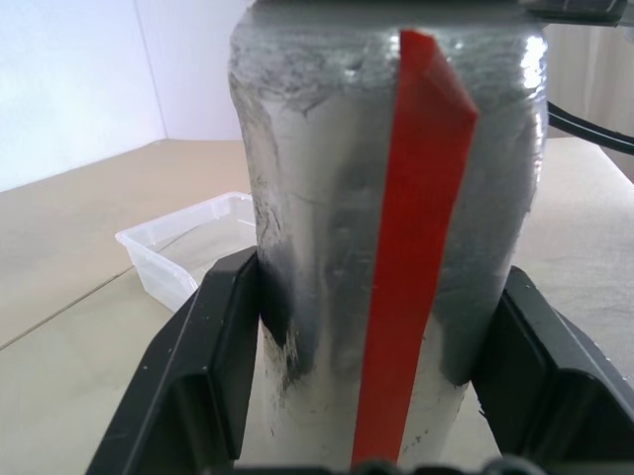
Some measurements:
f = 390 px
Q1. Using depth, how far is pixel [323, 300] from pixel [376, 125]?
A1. 2.9 centimetres

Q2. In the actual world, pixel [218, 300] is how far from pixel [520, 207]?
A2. 5.4 centimetres

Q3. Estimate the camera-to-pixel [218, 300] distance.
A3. 7.1 centimetres

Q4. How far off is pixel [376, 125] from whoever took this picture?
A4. 5.9 centimetres

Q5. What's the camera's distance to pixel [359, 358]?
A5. 6.8 centimetres

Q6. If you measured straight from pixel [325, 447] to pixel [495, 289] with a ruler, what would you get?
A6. 4.9 centimetres

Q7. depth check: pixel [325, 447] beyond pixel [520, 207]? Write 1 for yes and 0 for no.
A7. 1

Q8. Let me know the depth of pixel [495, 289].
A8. 6.8 centimetres

